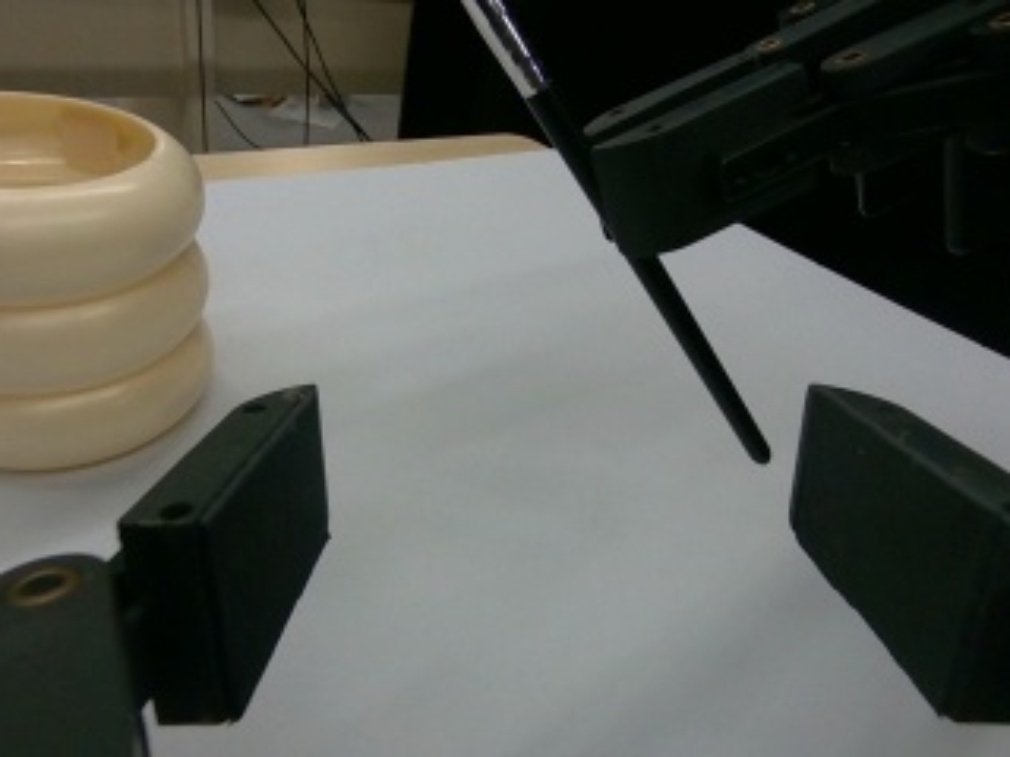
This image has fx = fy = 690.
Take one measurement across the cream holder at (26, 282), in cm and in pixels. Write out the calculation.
Actual size: about 12.9 cm
Edges: (25, 96), (25, 468)
Apparent size = 468 - 96 = 372 px
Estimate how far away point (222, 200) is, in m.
0.422
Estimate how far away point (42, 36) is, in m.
1.292
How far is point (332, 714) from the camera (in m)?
0.187
